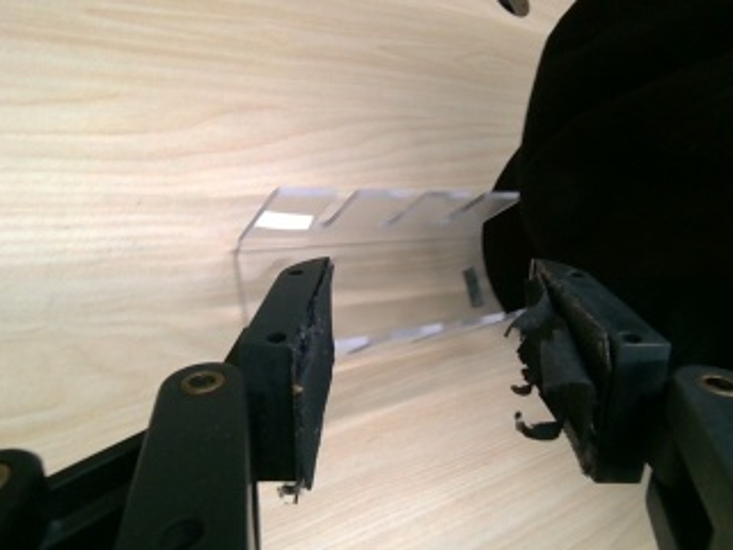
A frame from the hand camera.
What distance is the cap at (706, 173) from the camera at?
Approx. 16.8 cm.
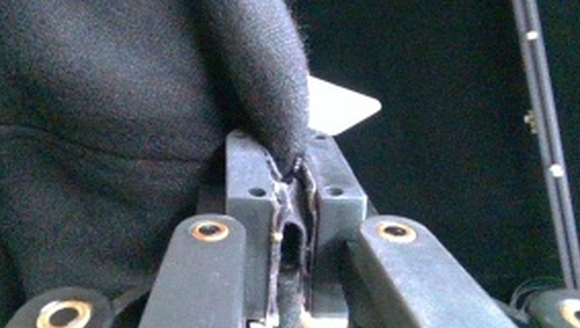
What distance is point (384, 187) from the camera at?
Approx. 135.7 cm.
